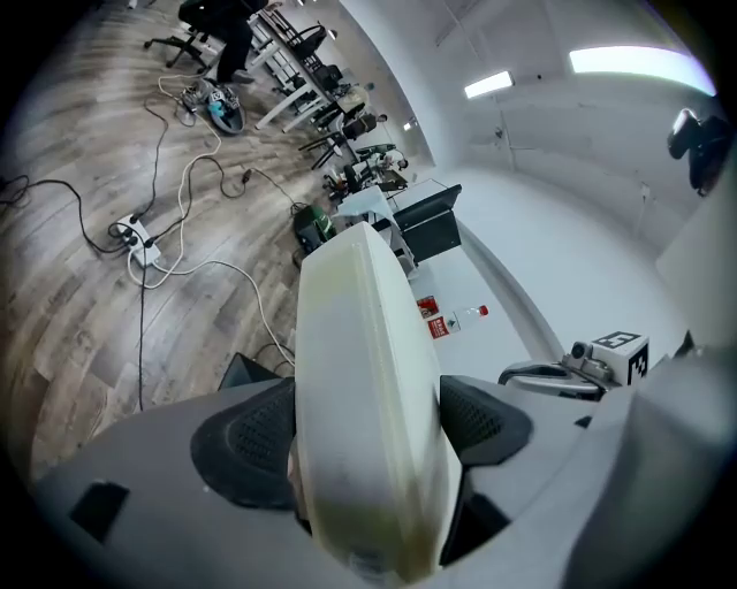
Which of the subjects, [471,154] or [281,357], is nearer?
[281,357]

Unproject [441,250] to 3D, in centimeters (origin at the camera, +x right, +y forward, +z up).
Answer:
(66.5, 151.3, 40.1)

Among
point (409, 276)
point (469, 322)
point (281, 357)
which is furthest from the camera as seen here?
point (409, 276)

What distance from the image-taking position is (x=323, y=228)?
1309 mm

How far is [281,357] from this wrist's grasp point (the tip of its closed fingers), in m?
0.904

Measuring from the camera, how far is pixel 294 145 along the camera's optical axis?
6.033 ft

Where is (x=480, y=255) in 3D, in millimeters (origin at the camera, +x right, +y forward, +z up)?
(1176, 1638, 398)

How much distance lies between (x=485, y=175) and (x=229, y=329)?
3.970 meters

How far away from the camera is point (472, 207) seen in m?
2.014

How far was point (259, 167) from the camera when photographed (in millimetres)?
1125

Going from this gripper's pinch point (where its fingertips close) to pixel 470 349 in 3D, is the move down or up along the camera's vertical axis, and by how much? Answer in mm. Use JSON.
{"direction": "down", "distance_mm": 360}

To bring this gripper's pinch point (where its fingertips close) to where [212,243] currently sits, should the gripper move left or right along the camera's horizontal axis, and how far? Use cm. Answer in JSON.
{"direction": "left", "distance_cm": 78.1}

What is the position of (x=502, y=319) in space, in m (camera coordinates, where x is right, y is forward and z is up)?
(1.031, 1.151, -0.199)

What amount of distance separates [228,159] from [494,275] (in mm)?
2351

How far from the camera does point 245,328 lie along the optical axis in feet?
2.371

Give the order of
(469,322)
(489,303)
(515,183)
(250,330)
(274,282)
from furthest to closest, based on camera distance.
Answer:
(515,183) → (489,303) → (274,282) → (250,330) → (469,322)

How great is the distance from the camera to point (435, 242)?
1465 mm

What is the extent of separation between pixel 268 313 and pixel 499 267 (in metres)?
1.824

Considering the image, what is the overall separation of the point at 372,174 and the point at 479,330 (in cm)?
231.1

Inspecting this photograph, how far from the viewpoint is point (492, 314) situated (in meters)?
1.218

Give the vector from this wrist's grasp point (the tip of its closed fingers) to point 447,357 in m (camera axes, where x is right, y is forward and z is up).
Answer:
(0.583, 1.103, -0.430)

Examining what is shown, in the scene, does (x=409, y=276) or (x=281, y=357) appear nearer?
(x=281, y=357)

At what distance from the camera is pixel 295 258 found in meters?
1.233

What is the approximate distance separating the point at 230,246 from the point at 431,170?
15.079ft

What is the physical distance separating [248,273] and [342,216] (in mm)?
2076

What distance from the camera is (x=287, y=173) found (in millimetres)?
1501

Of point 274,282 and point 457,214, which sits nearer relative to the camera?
point 274,282
